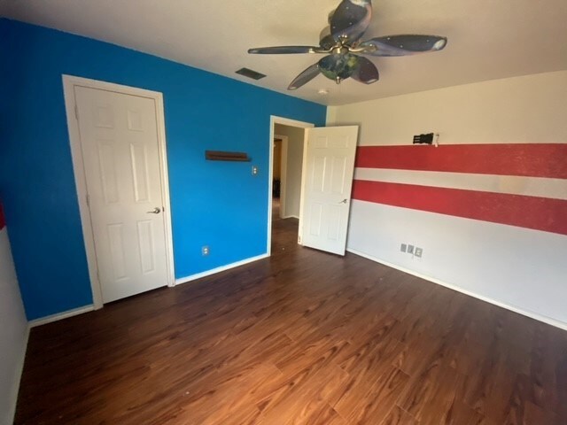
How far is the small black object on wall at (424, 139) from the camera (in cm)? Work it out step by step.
Edge pixels: (412, 137), (433, 138)
True size ≈ 24.9 cm
Size in the image = sqrt((433 - 412)^2 + (138 - 137)^2) = 21 px
Focal length ≈ 230 px
Distance = focal length * true size / size in the image = 230 * 24.9 / 21 = 272.7 cm
